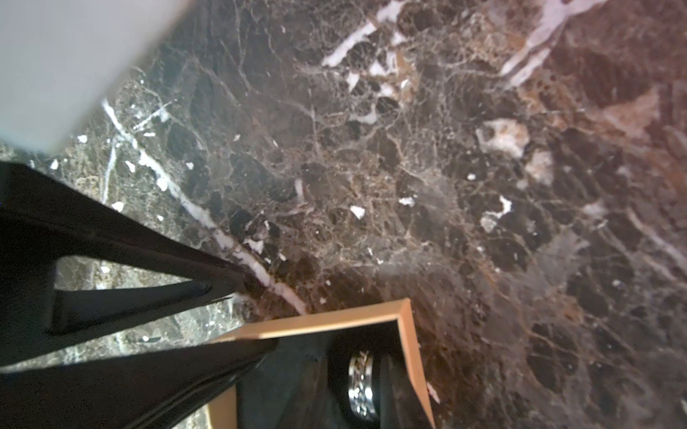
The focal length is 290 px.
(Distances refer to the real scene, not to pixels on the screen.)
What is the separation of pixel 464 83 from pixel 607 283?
0.078 meters

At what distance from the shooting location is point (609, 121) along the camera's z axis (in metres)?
0.090

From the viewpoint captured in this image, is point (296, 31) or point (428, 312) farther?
point (296, 31)

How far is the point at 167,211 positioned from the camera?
155mm

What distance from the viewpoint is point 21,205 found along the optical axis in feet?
0.241

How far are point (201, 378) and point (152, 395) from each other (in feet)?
0.044

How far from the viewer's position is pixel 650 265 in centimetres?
8.5

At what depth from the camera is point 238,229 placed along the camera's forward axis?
138mm

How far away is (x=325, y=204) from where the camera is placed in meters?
0.123

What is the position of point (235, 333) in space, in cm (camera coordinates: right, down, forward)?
(-4.6, 4.7, 12.3)

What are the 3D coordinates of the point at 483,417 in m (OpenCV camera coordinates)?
(0.048, 0.065, 0.098)

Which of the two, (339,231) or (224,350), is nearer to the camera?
(224,350)

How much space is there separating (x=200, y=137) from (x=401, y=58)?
0.348 feet

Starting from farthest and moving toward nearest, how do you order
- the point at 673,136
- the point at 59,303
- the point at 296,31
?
the point at 296,31
the point at 59,303
the point at 673,136

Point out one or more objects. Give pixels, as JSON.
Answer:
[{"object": "silver ring", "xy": [361, 387]}]

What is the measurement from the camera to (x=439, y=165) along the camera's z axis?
108 millimetres

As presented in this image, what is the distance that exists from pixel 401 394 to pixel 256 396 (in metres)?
0.073

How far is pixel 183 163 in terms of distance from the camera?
0.153 m
